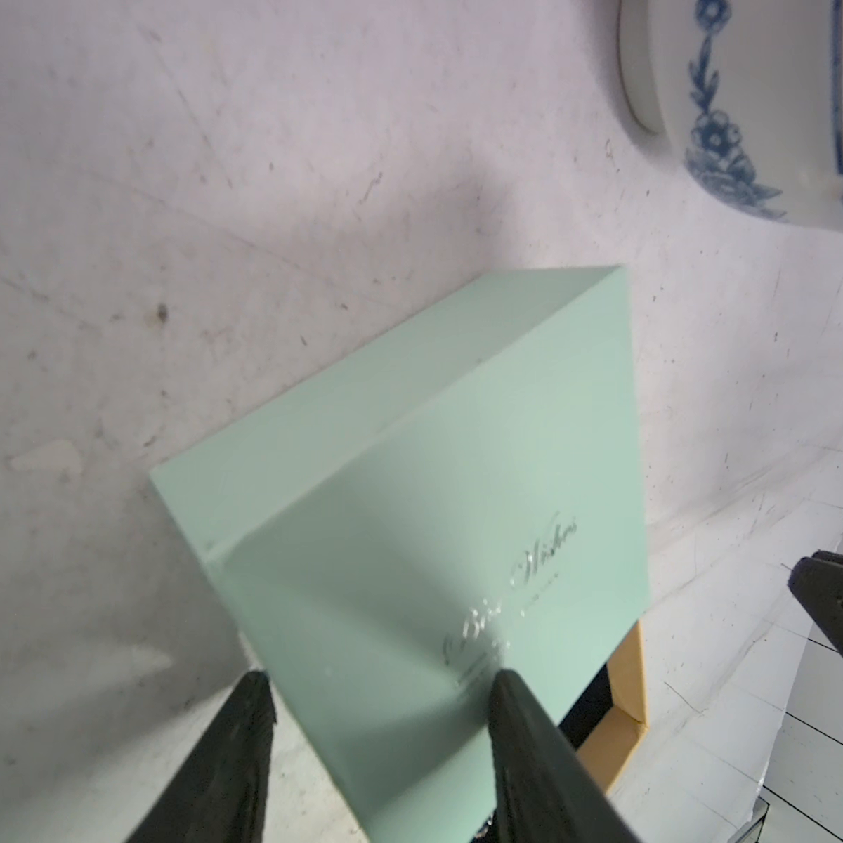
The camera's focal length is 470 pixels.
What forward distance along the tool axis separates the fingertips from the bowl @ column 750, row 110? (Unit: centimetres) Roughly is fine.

5 centimetres

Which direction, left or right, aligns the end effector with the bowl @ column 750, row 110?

Right

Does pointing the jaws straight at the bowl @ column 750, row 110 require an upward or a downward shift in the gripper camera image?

Up

